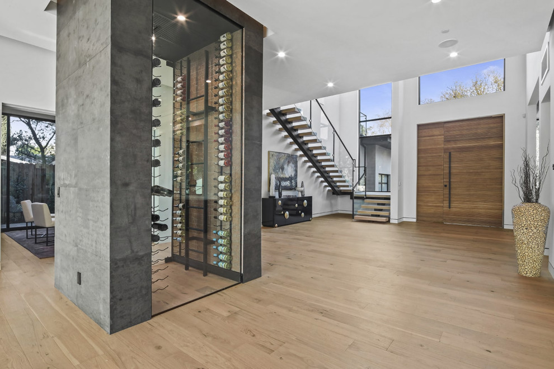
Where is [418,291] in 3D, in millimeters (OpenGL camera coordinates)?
(1424, -1075, -2920)

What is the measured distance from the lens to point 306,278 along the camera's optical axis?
3.28m

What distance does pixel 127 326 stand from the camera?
2137 millimetres

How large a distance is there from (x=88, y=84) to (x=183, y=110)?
772mm

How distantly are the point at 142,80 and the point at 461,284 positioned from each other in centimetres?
366

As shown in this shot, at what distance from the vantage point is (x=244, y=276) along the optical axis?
3115mm

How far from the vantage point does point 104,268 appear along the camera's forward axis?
209 centimetres

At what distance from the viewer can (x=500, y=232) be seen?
21.0ft

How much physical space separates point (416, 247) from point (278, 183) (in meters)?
3.94

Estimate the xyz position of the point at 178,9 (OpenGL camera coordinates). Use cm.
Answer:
(-89, 159, -262)

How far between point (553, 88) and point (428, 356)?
368 cm

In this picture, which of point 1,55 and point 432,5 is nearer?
point 432,5

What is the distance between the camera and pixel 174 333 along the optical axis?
2068 mm

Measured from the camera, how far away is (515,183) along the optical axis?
664cm

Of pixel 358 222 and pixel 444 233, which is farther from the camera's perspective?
pixel 358 222

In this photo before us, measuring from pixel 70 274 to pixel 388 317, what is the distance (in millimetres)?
2775

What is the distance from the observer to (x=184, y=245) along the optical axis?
9.84 feet

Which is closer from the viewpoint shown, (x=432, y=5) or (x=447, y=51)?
(x=432, y=5)

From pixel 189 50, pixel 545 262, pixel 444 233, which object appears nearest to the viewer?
pixel 189 50

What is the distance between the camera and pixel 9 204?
634cm

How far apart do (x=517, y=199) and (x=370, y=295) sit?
6082mm

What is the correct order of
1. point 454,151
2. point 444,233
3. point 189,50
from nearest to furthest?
point 189,50 < point 444,233 < point 454,151

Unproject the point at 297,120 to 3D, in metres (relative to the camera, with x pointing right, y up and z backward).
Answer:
(0.55, 1.74, -7.85)
